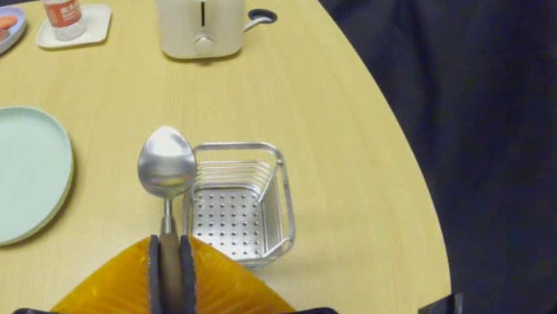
<question>Say whether the spot at pixel x=255, y=175 is located less than 0.2 metres from the camera that shot this.
1: Yes
2: No</question>
<answer>2</answer>
<question>The spot at pixel x=254, y=191 to the spot at pixel x=186, y=113, how far?
1: 0.15 metres
2: 0.08 metres
3: 0.26 metres</question>
<answer>1</answer>
<question>Is the separation between the spot at pixel x=186, y=113 and the camera under 0.85 metres?
1: Yes
2: No</question>
<answer>1</answer>
